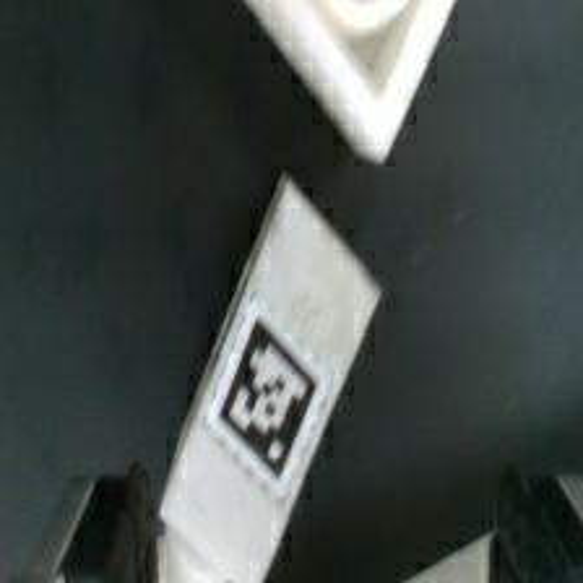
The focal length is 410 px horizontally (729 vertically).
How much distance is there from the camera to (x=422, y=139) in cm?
13.6

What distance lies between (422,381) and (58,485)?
128mm

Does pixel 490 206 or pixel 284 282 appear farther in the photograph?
pixel 490 206

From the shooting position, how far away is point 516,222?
0.141m

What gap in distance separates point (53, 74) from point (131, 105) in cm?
2.4

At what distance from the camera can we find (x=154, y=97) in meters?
0.129

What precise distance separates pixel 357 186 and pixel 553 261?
0.071 meters

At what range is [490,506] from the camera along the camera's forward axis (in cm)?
15.3

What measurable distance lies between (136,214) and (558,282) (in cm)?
14.5

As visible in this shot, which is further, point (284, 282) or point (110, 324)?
point (110, 324)

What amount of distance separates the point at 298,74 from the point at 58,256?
0.274ft

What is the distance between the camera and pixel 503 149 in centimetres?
13.8

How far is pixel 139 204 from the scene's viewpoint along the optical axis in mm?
133

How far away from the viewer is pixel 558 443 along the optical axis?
15.2cm

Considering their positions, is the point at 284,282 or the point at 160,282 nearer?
the point at 284,282

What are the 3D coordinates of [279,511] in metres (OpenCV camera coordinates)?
(-0.004, 0.035, 0.115)

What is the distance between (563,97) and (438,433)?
76 mm

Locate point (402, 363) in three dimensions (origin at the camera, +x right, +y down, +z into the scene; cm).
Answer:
(3.7, 1.5, 14.4)

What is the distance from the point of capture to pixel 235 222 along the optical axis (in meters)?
0.135

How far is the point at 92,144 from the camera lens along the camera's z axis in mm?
130

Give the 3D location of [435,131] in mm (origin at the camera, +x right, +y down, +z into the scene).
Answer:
(46, -29, 136)
